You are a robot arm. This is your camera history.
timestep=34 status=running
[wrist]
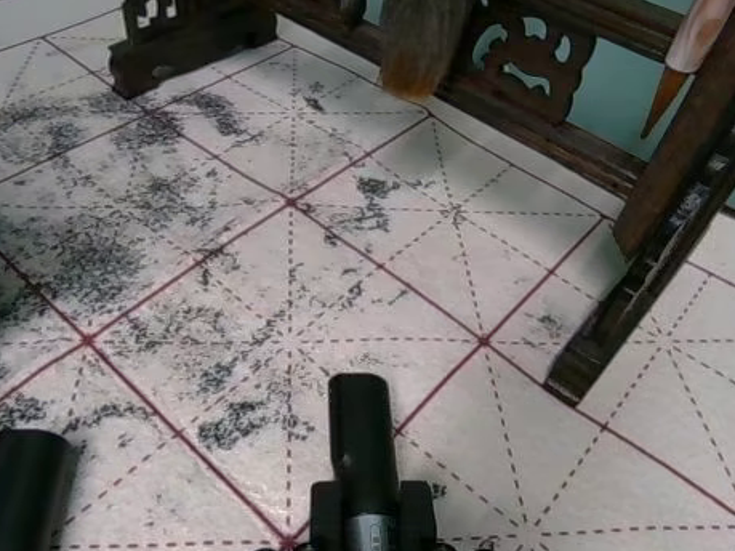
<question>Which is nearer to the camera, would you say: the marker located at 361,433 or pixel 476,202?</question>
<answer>the marker located at 361,433</answer>
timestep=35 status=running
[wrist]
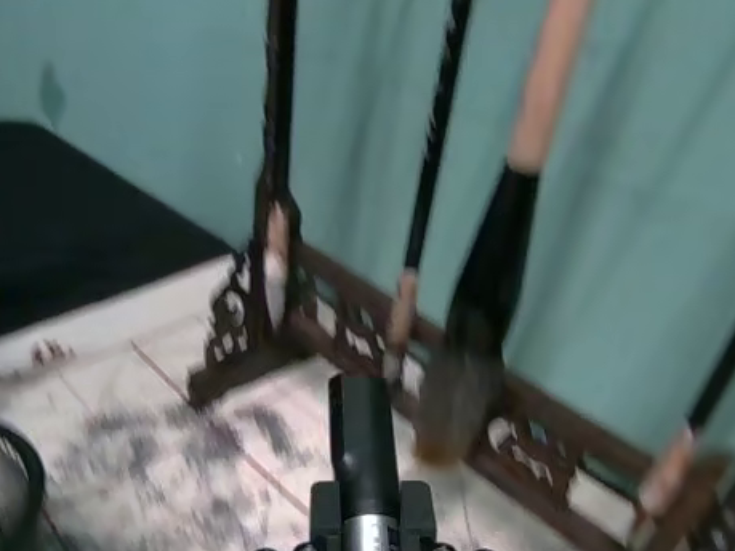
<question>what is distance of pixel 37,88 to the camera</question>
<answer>728 mm</answer>
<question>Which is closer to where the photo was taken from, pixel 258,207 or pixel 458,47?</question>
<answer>pixel 458,47</answer>
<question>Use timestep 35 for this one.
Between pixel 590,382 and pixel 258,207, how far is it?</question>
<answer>211 mm</answer>
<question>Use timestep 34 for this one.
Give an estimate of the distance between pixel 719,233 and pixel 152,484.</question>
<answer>257 mm</answer>
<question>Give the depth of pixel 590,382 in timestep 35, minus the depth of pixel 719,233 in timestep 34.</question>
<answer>76 mm</answer>
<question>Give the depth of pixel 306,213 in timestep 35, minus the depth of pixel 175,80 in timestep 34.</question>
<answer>152 mm</answer>
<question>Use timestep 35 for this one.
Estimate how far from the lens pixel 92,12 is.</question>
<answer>599 mm</answer>
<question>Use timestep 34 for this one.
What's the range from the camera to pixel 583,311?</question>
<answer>246 mm</answer>
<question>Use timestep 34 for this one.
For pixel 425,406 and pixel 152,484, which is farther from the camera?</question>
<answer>pixel 425,406</answer>
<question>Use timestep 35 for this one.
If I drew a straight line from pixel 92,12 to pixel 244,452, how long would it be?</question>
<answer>476 mm</answer>
